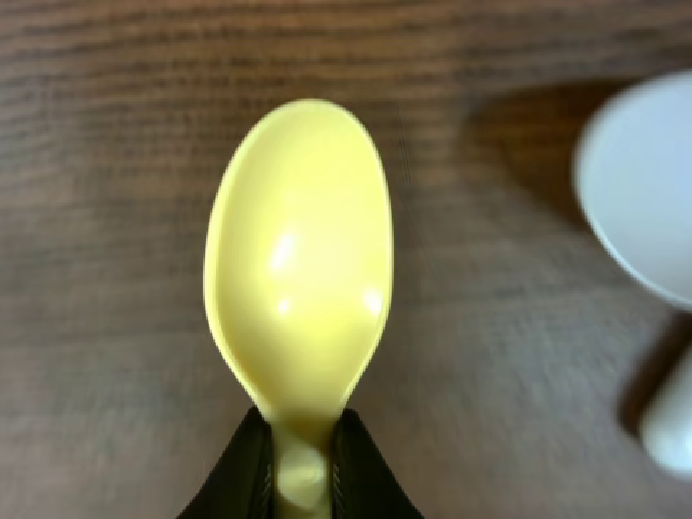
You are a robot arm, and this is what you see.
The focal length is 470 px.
Query: How far into the scene is the spot at [42, 228], counting from the camera? [inches] Use a full sentence.
Result: From the viewpoint of this photo, the spot at [42, 228] is 3.3 inches away.
Query: Please identify which of the spot at [668, 436] and the spot at [254, 101] is nearest the camera. Use a full sentence.
Result: Comparing the spot at [668, 436] and the spot at [254, 101], the smaller distance from the camera belongs to the spot at [254, 101].
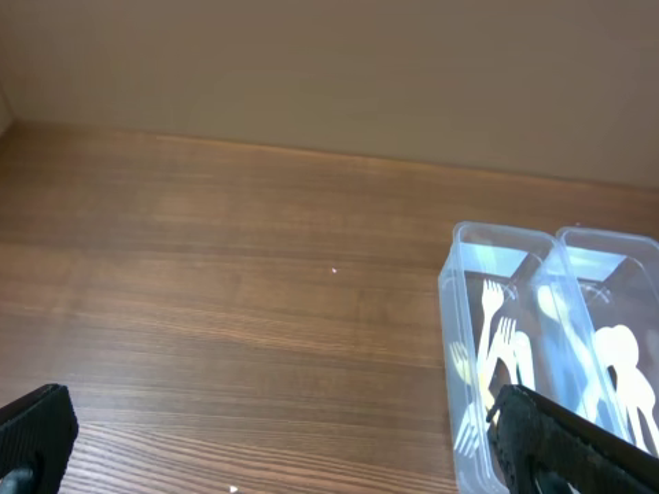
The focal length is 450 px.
Query: How far into the scene is the spot at [218, 118], counting from the camera? [inches] Use a full sentence.
Result: From the viewpoint of this photo, the spot at [218, 118] is 29.4 inches away.
Query: Please identify which of the spot at [538, 387] and the spot at [231, 173] is nearest the camera. Use a full sentence.
Result: Comparing the spot at [538, 387] and the spot at [231, 173], the smaller distance from the camera belongs to the spot at [538, 387].
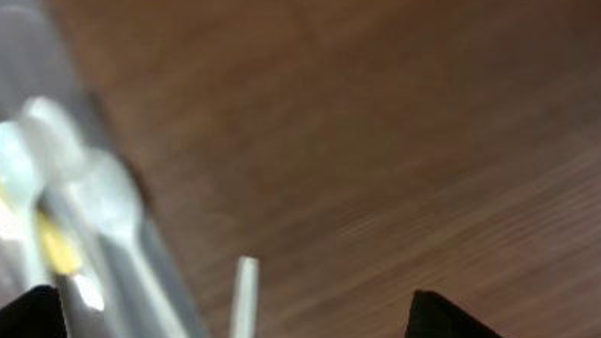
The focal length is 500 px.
Query: How far into the scene is the spot at [503, 300], counting from the camera? [inches] Use a full sentence.
Result: From the viewpoint of this photo, the spot at [503, 300] is 11.4 inches away.
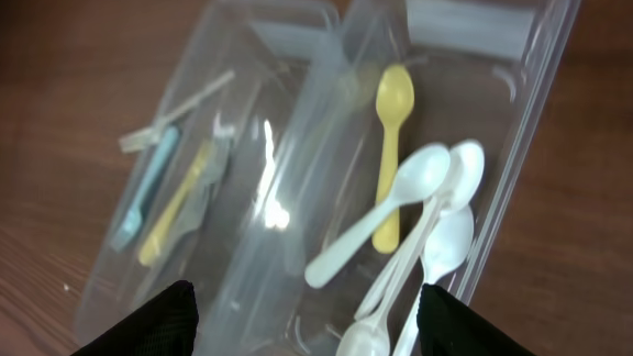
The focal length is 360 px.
Query: How far into the scene is the spot at [434, 333], counting from the camera? [inches] Use a full sentence.
Result: From the viewpoint of this photo, the spot at [434, 333] is 3.3 inches away.
